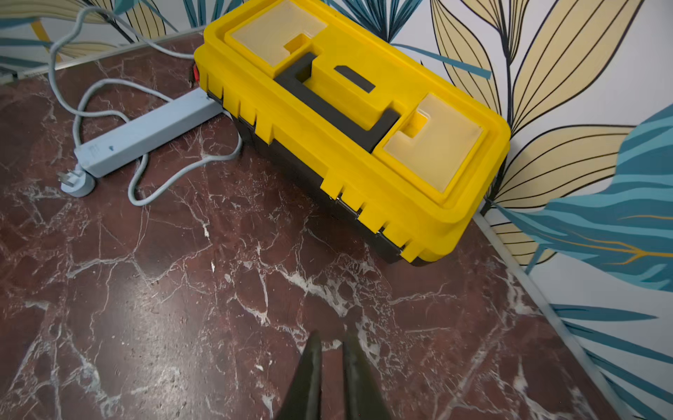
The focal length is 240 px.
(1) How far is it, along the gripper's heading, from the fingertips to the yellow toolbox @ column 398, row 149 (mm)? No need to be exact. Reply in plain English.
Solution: 166 millimetres from the fingertips.
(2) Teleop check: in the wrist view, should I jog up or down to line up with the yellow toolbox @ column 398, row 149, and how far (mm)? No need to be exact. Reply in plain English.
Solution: Looks like 32 millimetres up.
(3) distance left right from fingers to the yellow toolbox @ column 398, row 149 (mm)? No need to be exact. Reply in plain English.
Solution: 64 millimetres to the right or so.
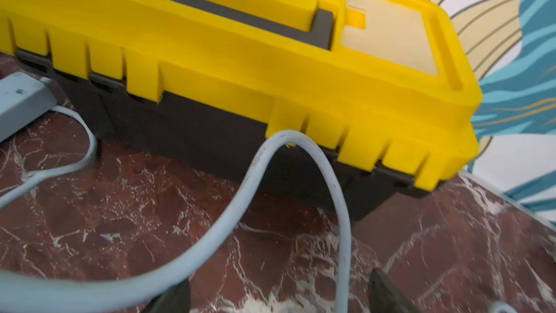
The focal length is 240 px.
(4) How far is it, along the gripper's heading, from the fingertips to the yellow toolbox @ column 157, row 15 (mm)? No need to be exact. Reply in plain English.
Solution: 102 millimetres from the fingertips.
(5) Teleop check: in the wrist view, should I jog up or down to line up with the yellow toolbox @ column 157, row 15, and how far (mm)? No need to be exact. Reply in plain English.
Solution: Looks like 86 millimetres up.
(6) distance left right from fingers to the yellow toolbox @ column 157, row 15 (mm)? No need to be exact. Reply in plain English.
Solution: 75 millimetres to the left or so.
